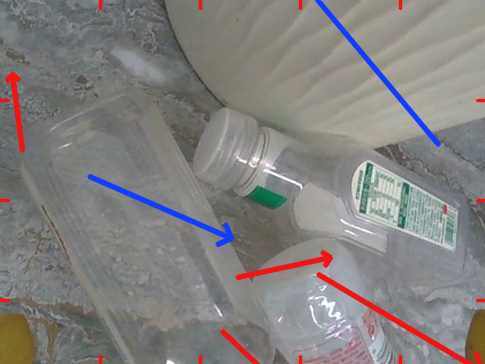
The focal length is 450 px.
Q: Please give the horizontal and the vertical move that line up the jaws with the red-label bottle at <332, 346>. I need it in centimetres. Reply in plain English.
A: Along its own axes, the gripper should go toward the red-label bottle at <332, 346> by 4.1cm to the right and 9.7cm down.
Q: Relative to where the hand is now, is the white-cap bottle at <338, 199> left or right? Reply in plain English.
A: The white-cap bottle at <338, 199> lies to the gripper's right.
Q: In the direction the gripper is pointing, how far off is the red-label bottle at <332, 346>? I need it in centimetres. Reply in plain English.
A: Ignoring sideways offset, the red-label bottle at <332, 346> is ahead of the fingertips along the gripper's pointing direction by 8.8cm.
